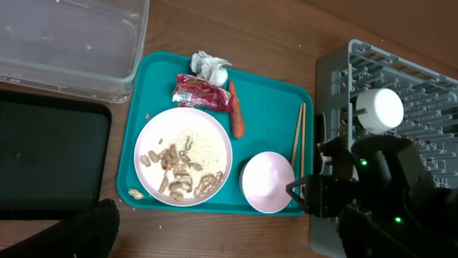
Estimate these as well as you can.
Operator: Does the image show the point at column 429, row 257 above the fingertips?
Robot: no
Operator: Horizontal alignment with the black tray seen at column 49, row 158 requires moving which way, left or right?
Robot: left
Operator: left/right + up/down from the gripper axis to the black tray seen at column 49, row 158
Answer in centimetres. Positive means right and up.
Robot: [-30.0, -13.9]
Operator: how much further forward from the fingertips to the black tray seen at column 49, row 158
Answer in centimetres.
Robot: 25.1
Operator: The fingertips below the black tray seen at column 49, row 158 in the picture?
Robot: yes
